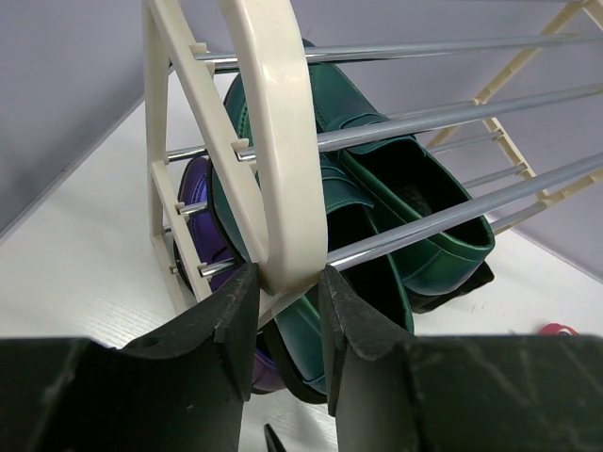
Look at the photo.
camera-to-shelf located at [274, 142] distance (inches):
4
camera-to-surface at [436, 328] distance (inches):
22
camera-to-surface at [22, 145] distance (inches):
17
